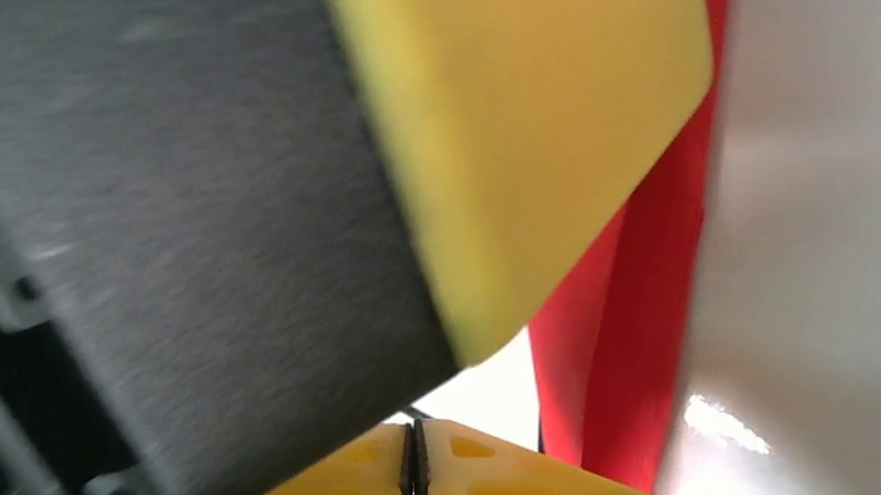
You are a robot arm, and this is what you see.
Along the line the hand is pointing, how far ahead of the fingertips does the red paper sheet at pixel (609, 331) lie? Reply in plain English. Answer: Moving straight along its axis, the tool tip reaches the level of the red paper sheet at pixel (609, 331) after 0.024 m.
side-to-side offset of the red paper sheet at pixel (609, 331) from fingertips
Reply in plain English. Answer: Seen from the wrist camera, the red paper sheet at pixel (609, 331) is offset from the fingertips by 0.037 m to the right.
From the wrist camera's point of view, how high or low is the red paper sheet at pixel (609, 331) relative to the gripper's aim? Reply in plain English. Answer: To line the gripper up with the red paper sheet at pixel (609, 331) in its own frame, it must move 0.006 m up.
